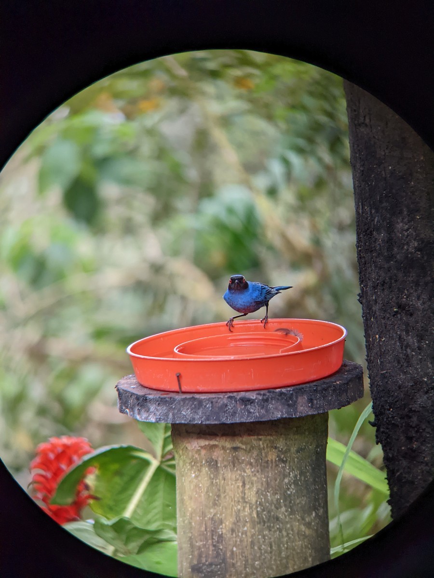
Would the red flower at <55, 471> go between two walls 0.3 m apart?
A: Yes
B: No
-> A
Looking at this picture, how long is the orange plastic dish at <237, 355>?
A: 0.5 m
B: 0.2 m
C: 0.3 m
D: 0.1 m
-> C
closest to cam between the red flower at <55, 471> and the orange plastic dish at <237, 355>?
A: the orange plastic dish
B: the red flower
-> A
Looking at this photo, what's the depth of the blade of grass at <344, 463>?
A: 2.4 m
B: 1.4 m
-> B
